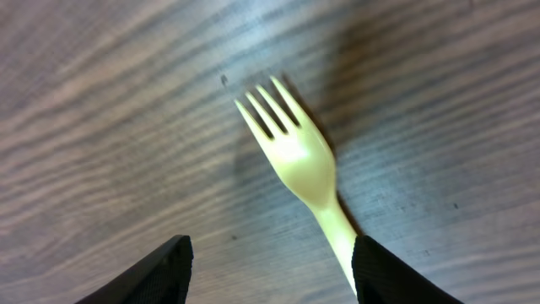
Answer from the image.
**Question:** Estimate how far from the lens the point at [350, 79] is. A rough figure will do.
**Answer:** It's 10 cm away.

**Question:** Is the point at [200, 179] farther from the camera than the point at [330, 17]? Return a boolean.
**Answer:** true

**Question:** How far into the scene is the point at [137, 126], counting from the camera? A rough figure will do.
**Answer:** Around 13 cm.

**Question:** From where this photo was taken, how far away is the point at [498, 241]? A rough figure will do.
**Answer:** About 13 cm.

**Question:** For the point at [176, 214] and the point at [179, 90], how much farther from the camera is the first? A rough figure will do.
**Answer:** That's about 3 cm.

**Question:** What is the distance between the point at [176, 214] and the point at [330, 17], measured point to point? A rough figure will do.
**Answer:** 12 cm

